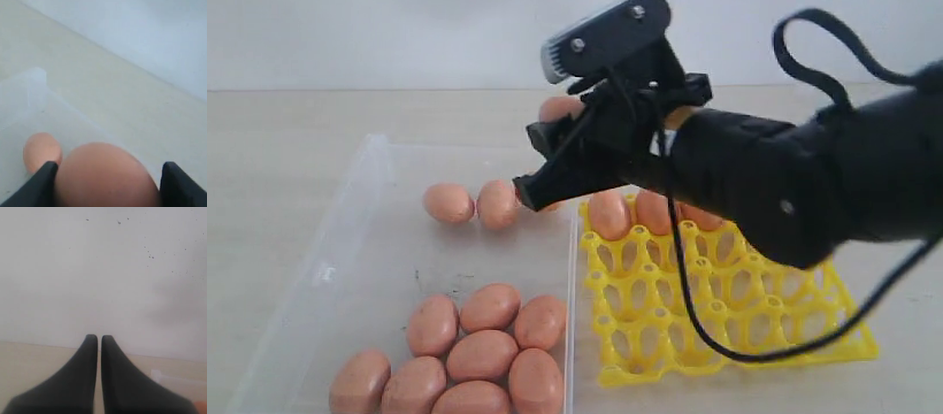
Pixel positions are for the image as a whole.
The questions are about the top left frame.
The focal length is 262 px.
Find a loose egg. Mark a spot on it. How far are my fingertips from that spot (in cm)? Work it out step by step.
Where the fingertips would meet: pixel (111, 180), depth ≈ 12.0 cm
Loose egg: pixel (41, 151), depth ≈ 29.4 cm
Forward = object depth − fingertip depth = 29.4 − 12.0 = 17.4 cm
Right of the fingertips ≈ -7.9 cm
Down from the fingertips ≈ 1.4 cm
Distance = √(forward² + right² + down²) = √(17.4² + (-7.9)² + 1.4²) = 19.2 cm
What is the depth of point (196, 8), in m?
0.40
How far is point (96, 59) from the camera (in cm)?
52.8
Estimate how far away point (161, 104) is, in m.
0.45
